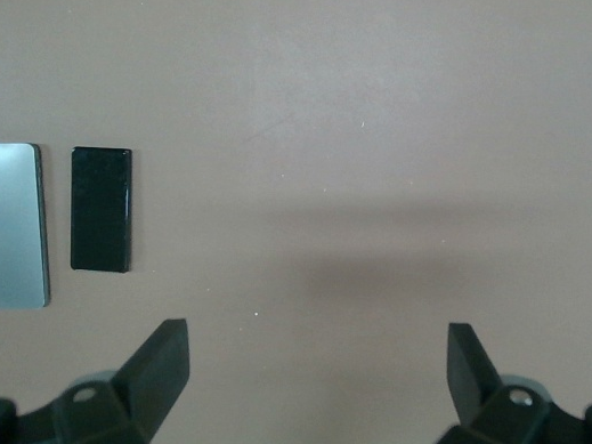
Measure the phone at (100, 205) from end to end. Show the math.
Physical span ≈ 15.4 cm
Edge pixels: (100, 269), (101, 148)
Span in pixels = √((101 - 100)² + (269 - 148)²) = 121 px
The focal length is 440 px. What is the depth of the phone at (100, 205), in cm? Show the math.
Depth = focal length · physical span / span in pixels = 440 · 15.4 / 121 = 56.0 cm
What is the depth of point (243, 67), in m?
0.540
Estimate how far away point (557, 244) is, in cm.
55.4
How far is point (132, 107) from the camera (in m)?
0.546
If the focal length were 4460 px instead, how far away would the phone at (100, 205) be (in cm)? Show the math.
Depth = focal length · physical span / span in pixels = 4460 · 15.4 / 121 = 567.6 cm
